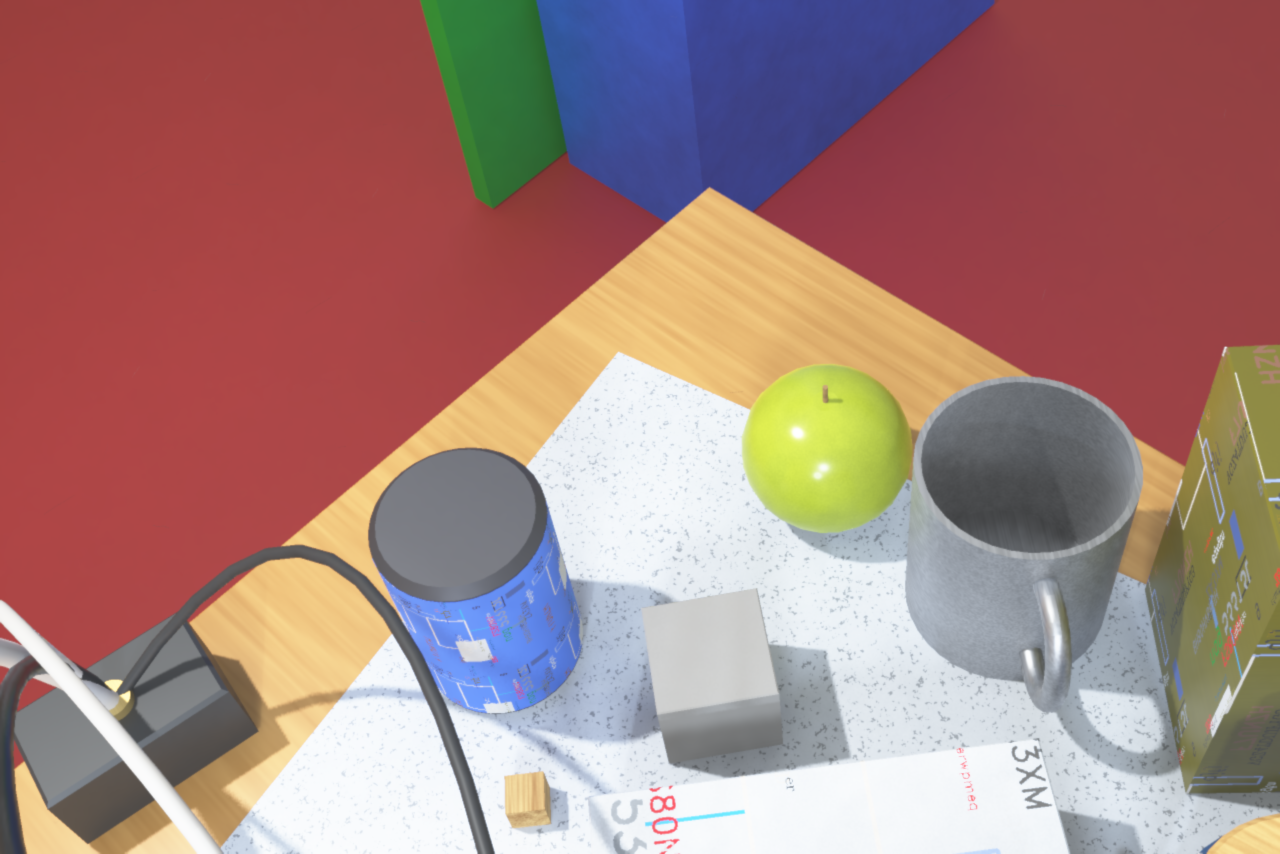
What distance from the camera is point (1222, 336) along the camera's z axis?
5.266 feet

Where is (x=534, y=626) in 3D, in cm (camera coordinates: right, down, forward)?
(-4.4, 8.3, 60.7)

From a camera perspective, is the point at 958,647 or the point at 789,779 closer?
the point at 789,779

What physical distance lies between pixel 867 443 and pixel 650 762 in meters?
0.169

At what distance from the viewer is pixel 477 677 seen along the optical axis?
62.2 cm

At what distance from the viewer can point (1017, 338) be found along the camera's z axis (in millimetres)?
1635

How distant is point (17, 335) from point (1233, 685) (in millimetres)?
1639

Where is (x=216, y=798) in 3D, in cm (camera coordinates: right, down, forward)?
(-18.8, 16.5, 64.7)

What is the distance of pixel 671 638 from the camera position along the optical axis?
2.006 ft

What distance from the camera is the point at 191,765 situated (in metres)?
0.648

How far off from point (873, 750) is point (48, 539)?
125.2cm

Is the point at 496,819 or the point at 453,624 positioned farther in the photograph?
the point at 496,819

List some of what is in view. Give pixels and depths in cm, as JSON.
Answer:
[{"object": "mug", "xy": [1019, 498], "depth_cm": 67.4}, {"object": "block", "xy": [527, 799], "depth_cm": 61.2}]

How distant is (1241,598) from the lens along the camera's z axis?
0.510 metres

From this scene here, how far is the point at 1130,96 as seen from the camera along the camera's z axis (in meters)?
1.844

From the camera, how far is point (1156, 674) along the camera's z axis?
63.1 cm

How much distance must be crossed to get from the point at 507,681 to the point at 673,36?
1041mm

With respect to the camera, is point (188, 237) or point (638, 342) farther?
point (188, 237)
